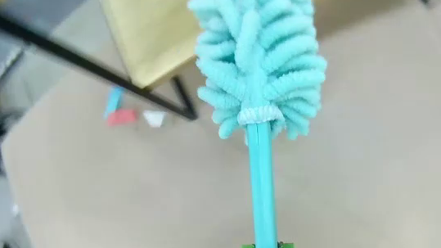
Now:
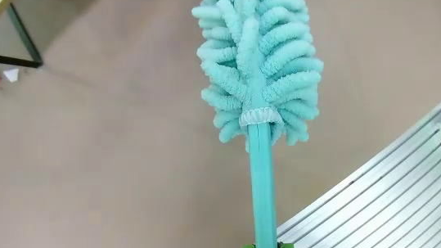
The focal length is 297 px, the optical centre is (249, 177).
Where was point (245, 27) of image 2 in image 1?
moved
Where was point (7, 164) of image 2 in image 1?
[131, 210]
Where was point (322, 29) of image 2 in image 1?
out of view
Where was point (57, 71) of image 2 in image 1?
[214, 131]
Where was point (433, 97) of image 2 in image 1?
out of view
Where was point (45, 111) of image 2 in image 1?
[193, 169]
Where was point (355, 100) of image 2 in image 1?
out of view
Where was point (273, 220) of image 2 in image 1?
moved
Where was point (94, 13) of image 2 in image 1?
hidden
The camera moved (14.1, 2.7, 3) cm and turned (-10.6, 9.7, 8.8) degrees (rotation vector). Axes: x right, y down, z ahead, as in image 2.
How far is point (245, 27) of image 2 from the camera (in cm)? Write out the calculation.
In image 1: it moved, so can't triangulate
Depth ≈ 10.9 cm
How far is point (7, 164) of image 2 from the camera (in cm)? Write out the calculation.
In image 1: (131, 210)
Lens distortion: too large to triangulate
Depth ≈ 35.8 cm
